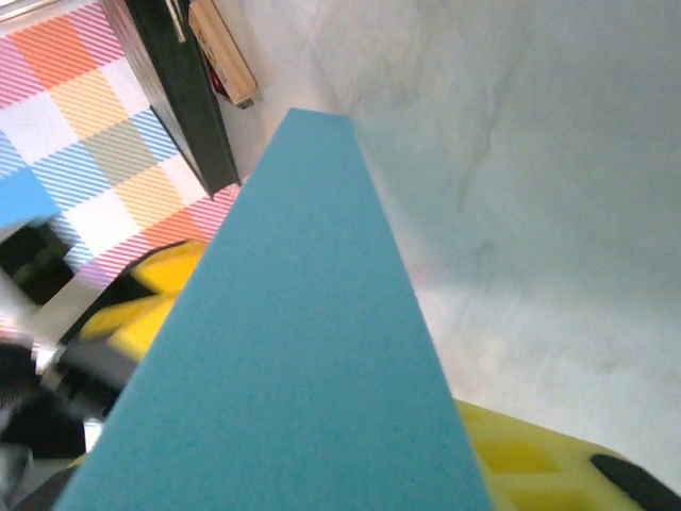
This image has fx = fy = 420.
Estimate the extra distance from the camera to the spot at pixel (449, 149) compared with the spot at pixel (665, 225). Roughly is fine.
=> 5 cm.
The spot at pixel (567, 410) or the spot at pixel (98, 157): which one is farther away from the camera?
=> The spot at pixel (98, 157).
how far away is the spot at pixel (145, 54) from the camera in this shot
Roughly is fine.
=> 35 cm.
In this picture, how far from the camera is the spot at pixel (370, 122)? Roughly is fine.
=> 18 cm.
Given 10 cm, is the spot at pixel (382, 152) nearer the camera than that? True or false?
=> False.
